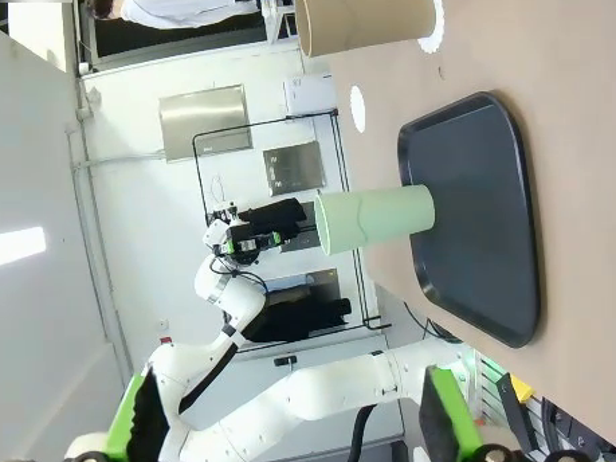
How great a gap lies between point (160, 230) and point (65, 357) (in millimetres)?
1514

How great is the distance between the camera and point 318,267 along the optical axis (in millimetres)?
4442

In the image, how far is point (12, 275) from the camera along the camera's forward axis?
8.454ft

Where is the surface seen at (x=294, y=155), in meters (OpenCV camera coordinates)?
(-0.116, -0.672, 4.271)

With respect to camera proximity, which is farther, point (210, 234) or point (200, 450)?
point (210, 234)

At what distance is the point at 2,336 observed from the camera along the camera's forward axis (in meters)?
2.304

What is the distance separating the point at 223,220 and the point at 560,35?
85.3 centimetres

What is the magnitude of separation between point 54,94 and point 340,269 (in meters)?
2.971

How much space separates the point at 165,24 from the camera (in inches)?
93.08

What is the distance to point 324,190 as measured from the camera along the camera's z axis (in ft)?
14.197

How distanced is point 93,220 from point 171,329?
47.90 inches

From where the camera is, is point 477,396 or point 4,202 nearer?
point 477,396

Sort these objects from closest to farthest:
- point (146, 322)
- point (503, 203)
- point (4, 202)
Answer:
point (503, 203)
point (4, 202)
point (146, 322)

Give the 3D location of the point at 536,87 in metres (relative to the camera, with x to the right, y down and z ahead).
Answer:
(0.197, -0.123, 0.376)

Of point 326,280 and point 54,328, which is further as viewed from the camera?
point 326,280

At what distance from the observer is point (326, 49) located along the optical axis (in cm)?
53.0

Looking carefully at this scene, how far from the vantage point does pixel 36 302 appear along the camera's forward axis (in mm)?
2816

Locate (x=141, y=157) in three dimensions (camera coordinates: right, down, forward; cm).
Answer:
(-148.7, -66.4, 415.5)

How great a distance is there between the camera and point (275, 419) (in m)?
0.911

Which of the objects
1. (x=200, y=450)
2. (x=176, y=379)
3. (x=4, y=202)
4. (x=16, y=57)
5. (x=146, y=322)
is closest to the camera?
(x=200, y=450)

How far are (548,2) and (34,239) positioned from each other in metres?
3.327

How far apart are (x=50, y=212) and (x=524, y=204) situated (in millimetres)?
3544

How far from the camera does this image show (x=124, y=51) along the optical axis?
4096 mm
